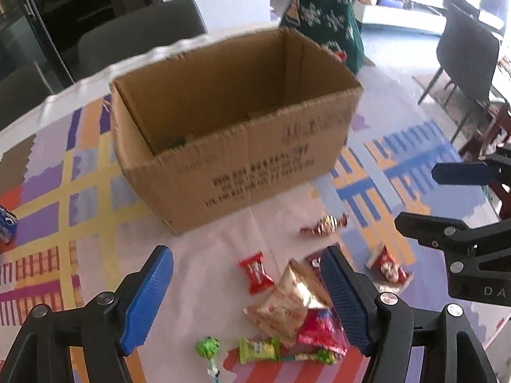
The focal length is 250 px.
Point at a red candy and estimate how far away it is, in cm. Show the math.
Location: (259, 281)
Edges: (249, 257), (263, 291)
Span in pixels = √((263 - 249)² + (291 - 257)²) = 37 px
Real span ≈ 4.1 cm
Depth = focal length · real span / span in pixels = 250 · 4.1 / 37 = 27.7 cm
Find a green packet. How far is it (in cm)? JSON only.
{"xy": [250, 350], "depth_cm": 21.5}
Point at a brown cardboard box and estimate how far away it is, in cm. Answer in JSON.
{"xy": [180, 118], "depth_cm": 32.5}
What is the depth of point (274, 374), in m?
0.208
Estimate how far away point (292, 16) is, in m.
0.348
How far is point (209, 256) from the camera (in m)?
0.282
